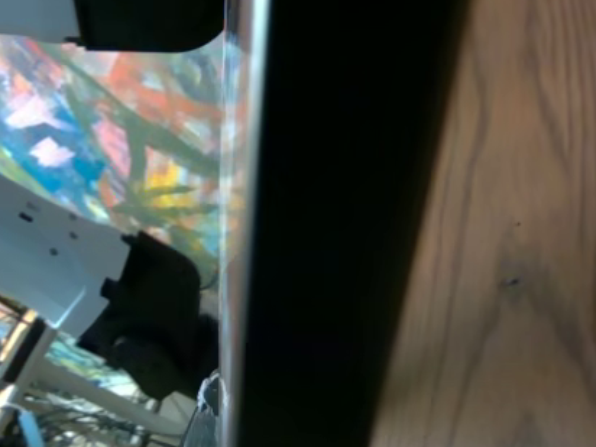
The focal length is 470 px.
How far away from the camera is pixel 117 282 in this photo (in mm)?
287

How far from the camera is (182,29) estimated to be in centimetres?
17.7

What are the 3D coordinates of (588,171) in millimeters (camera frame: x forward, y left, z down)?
(291, -165, -30)

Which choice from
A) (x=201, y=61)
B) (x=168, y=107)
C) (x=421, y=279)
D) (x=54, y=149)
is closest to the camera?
(x=421, y=279)

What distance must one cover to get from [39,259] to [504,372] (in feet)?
0.87

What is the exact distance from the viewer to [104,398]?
149.5 cm

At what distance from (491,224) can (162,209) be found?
3.493 feet

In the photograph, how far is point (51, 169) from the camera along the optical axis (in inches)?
48.53

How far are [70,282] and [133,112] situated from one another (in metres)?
0.82

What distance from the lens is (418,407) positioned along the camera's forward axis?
28.4 cm

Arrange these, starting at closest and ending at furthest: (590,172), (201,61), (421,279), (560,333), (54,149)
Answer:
(560,333)
(590,172)
(421,279)
(201,61)
(54,149)

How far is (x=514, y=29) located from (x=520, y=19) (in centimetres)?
1.2

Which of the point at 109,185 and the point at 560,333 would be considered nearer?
the point at 560,333

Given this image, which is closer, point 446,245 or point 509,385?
point 509,385

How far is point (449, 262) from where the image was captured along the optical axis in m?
0.33

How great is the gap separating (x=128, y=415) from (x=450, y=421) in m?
1.53

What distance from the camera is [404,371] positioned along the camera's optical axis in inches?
12.11

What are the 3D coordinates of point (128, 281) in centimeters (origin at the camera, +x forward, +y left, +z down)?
(29.4, 11.1, 3.8)

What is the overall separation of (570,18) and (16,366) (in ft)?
4.82

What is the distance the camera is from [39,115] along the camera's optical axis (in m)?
1.07

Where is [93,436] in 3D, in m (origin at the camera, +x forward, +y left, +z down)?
(2.400, 1.109, 1.155)

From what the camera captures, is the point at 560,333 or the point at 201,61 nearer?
the point at 560,333

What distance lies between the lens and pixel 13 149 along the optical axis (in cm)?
119.9
